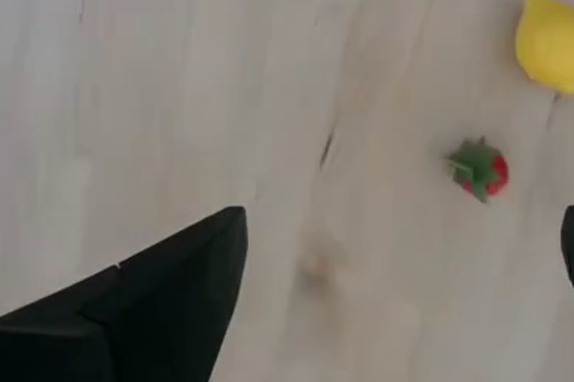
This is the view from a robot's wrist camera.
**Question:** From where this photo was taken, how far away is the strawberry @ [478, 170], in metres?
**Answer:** About 0.309 m

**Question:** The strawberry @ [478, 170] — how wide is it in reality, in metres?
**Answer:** About 0.039 m

